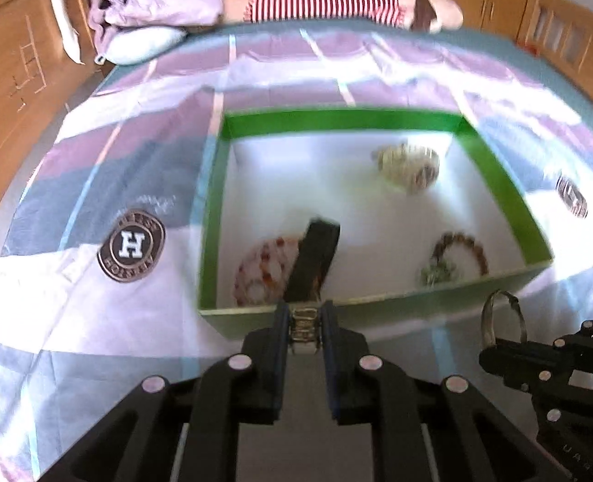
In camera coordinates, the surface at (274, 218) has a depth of 279 mm.
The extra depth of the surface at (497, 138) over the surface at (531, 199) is 65 mm.
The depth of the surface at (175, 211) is 288 mm.
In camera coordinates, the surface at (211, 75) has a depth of 476 mm.
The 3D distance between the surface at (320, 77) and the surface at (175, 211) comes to 355 mm.
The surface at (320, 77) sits 449 mm from the camera.
